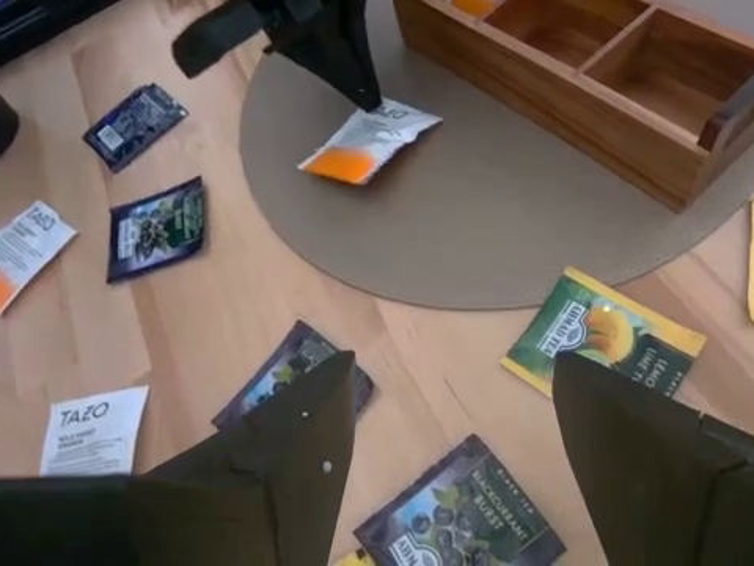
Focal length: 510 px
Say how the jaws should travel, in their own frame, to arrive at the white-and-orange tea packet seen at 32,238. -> left 0.300 m, down 0.044 m, forward 0.274 m
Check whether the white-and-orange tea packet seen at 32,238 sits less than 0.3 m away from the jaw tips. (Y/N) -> N
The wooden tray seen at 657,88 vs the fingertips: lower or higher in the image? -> higher
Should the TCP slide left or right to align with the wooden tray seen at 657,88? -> right
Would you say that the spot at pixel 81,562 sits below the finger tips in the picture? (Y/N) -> Y
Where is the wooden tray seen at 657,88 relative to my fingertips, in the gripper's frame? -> right 0.137 m, up 0.060 m, forward 0.235 m
